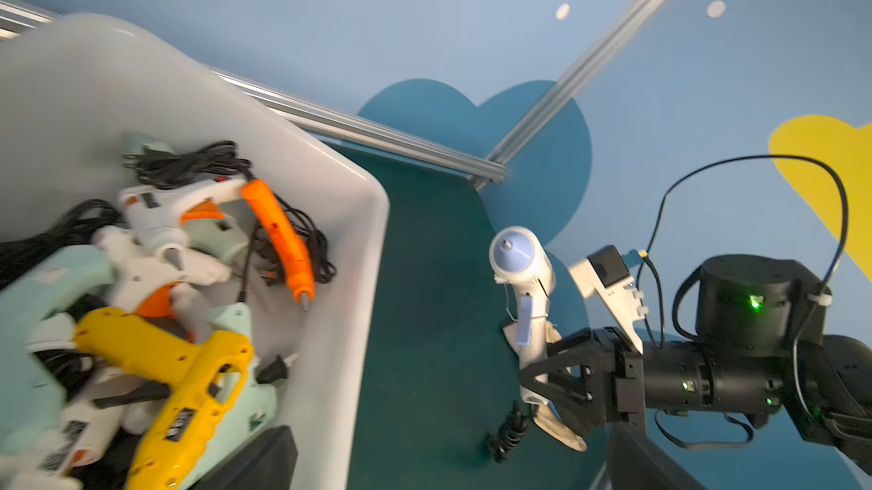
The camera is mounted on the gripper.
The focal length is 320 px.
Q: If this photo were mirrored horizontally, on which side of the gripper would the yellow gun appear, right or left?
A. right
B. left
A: A.
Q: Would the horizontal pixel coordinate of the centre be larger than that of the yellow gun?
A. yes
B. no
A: A.
